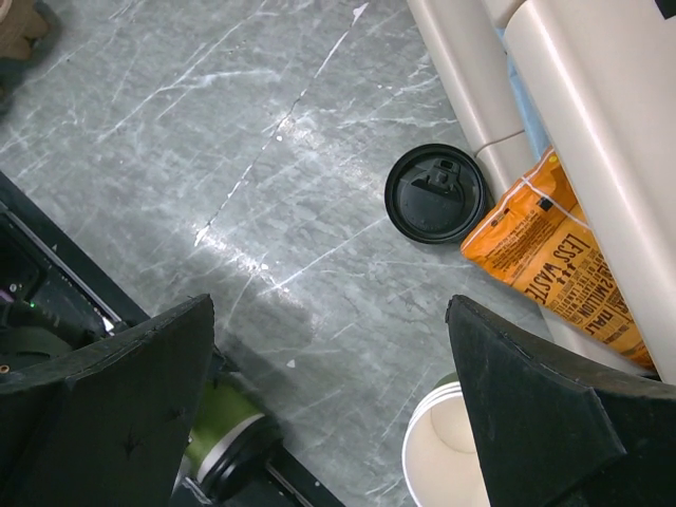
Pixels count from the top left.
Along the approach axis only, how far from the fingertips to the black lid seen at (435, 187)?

8.5 inches.

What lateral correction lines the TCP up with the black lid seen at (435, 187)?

Right 3.5 inches.

